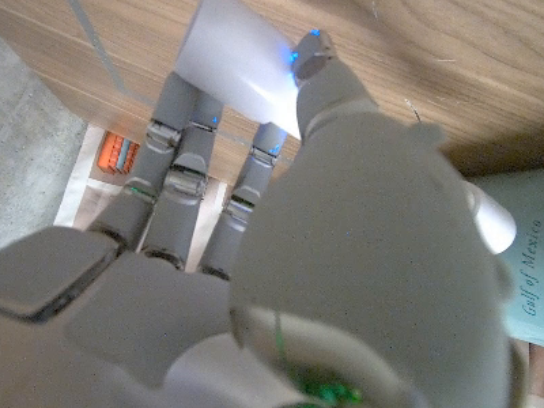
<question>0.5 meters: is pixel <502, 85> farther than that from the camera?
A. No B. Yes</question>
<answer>A. No</answer>
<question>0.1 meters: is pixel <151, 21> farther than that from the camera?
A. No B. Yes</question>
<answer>B. Yes</answer>
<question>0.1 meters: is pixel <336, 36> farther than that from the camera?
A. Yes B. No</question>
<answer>A. Yes</answer>
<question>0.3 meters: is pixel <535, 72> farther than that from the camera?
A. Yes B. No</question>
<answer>B. No</answer>
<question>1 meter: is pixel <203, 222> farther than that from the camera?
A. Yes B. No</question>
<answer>B. No</answer>
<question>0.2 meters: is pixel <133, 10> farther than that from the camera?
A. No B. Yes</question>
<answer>B. Yes</answer>
